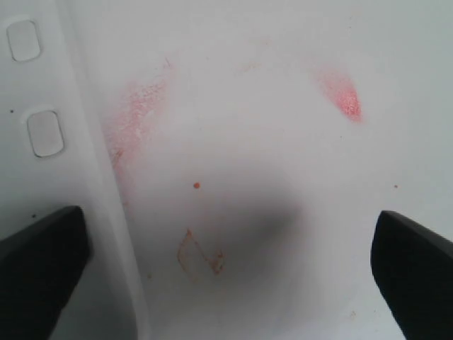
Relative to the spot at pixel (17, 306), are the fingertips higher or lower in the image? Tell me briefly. In the image, the fingertips appear higher than the spot at pixel (17, 306).
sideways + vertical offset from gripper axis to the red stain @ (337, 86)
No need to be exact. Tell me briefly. Move the gripper 5 cm right and 5 cm up.
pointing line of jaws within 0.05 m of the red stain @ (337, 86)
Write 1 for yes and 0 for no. 0
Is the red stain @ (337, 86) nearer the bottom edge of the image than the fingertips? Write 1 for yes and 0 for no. 0.
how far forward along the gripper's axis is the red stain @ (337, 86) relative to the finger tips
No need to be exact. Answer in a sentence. In the gripper's forward direction, the gap from the tips to the red stain @ (337, 86) measures 7 cm.
